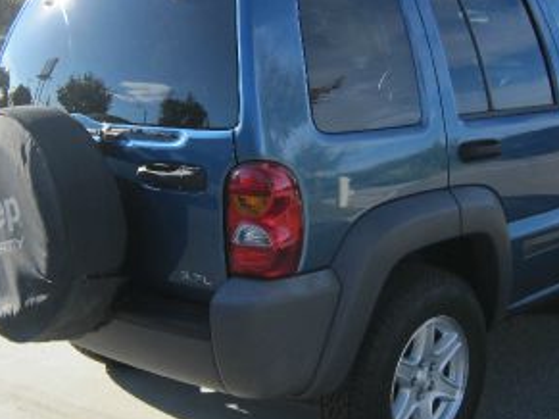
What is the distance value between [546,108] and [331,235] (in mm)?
1553

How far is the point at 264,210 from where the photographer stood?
10.0ft

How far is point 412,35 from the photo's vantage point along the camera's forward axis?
361cm

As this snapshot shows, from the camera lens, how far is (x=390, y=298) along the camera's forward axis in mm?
3427

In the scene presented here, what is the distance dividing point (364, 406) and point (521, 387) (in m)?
1.43

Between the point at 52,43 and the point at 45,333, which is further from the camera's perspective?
the point at 52,43

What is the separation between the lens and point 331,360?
10.4 feet

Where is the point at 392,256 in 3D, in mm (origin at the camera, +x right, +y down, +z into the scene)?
(383, 159, 3290)

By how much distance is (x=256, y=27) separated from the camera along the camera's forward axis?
3.15 m

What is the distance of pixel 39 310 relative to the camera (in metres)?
3.24

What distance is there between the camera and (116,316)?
3.39 meters

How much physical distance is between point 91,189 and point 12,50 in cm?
120

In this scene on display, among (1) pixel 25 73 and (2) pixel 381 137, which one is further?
(1) pixel 25 73

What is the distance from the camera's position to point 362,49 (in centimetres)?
344

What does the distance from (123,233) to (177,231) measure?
0.19m

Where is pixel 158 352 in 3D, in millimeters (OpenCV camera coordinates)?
(-419, 493, 3296)

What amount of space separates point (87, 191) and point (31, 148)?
0.78 feet

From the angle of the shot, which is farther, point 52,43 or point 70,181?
point 52,43

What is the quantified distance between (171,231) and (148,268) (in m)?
0.18

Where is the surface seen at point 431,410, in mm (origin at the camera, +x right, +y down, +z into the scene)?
(565, 750, 3645)

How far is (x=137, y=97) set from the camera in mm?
3486
